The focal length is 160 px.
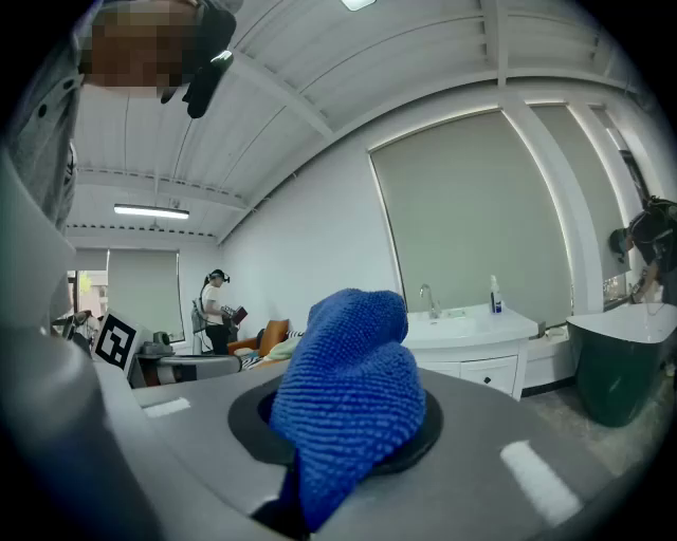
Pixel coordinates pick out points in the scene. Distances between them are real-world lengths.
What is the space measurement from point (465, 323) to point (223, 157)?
112.92 inches

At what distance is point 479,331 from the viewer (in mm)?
576

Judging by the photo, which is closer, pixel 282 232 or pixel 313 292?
pixel 313 292

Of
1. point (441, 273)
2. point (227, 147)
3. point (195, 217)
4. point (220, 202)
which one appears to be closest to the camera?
point (441, 273)

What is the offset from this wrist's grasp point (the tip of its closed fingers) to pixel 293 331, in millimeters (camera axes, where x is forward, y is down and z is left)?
(1825, 688, 569)

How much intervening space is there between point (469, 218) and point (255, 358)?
2.508 meters

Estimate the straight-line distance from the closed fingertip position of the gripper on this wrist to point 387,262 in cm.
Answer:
129.1

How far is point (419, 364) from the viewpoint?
2.322 ft

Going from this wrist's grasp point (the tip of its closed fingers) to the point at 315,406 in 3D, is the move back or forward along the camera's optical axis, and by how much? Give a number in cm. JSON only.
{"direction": "back", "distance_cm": 6.1}

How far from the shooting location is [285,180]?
2.102m

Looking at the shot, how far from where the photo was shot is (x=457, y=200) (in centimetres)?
108.6

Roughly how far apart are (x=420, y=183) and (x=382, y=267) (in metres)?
0.865

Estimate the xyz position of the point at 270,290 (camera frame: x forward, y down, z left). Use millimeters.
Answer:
(2240, 247, 1009)

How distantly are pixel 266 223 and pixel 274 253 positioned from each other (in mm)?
573

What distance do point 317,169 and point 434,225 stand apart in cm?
149.1

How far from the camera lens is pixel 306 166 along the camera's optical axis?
187.1 cm

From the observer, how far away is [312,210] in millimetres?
1797

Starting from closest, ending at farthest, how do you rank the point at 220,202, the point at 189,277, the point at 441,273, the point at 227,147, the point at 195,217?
the point at 441,273 → the point at 227,147 → the point at 220,202 → the point at 195,217 → the point at 189,277

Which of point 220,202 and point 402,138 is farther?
point 220,202

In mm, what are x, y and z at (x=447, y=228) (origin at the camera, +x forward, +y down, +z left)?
(1147, -370, -905)

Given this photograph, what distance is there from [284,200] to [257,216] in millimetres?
742

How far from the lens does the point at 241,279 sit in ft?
9.159

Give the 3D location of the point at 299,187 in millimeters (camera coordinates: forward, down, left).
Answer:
(1927, -1135, 512)

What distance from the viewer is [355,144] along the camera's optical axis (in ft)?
4.856

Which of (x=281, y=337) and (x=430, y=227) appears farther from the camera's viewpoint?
(x=281, y=337)

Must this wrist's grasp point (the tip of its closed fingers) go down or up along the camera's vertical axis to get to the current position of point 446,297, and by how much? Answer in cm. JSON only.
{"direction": "down", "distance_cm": 14.6}

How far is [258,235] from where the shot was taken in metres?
2.462
